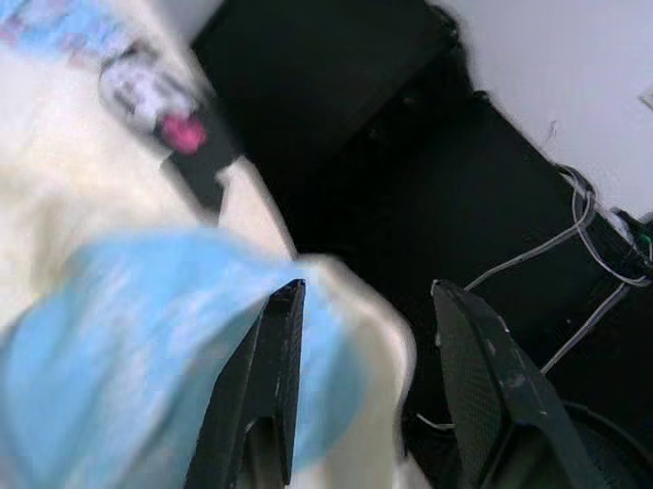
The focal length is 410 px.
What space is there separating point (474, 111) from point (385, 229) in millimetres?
302

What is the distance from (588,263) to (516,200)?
0.548 feet

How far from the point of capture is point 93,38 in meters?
0.345

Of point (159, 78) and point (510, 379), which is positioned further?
point (159, 78)

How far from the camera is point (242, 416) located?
0.068 metres

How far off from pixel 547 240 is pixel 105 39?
2.459 ft

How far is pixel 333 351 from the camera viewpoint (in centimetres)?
12.1

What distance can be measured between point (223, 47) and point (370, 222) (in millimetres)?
486

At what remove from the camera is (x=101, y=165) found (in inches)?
10.58

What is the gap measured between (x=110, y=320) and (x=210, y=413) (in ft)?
0.168

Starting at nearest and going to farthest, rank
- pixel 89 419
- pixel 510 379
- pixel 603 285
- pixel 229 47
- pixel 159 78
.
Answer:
pixel 510 379
pixel 89 419
pixel 159 78
pixel 603 285
pixel 229 47

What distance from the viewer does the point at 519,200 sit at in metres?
0.798

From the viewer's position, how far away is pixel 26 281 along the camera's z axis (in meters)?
0.164

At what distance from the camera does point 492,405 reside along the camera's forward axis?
7.5 centimetres

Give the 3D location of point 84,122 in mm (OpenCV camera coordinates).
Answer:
(-163, -79, 281)

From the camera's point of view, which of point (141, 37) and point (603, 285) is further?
point (603, 285)

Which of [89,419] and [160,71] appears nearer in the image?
[89,419]

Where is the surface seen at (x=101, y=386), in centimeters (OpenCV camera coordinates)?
(-5.3, 3.5, 9.8)

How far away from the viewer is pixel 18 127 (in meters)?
0.233

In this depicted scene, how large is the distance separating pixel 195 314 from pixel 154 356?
0.61 inches

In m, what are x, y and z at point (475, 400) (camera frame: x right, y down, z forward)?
(0.030, 0.032, 0.081)

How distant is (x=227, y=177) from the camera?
0.384 m

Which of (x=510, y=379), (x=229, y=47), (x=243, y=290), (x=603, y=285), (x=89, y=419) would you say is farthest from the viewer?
(x=229, y=47)
